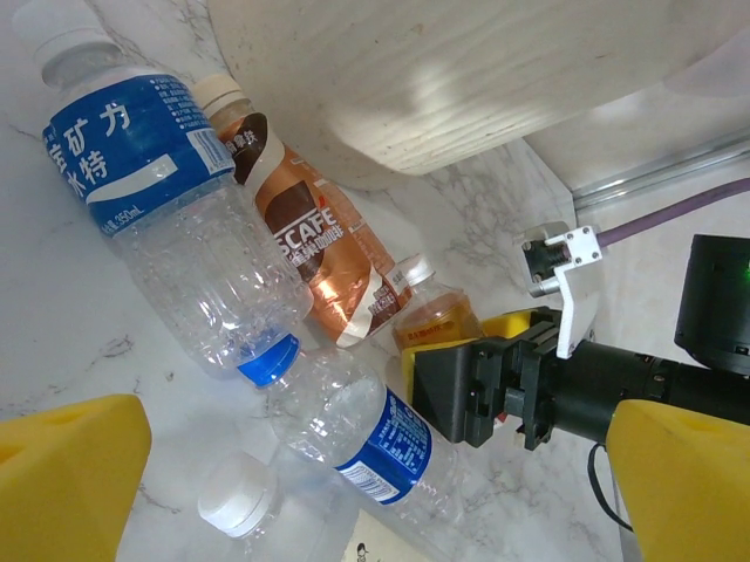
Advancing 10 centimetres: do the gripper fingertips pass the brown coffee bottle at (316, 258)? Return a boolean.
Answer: False
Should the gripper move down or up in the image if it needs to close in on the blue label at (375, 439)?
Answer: Down.
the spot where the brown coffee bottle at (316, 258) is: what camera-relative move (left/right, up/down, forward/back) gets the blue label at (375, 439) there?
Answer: Left by 3.0 centimetres, up by 9.2 centimetres, forward by 0.5 centimetres.
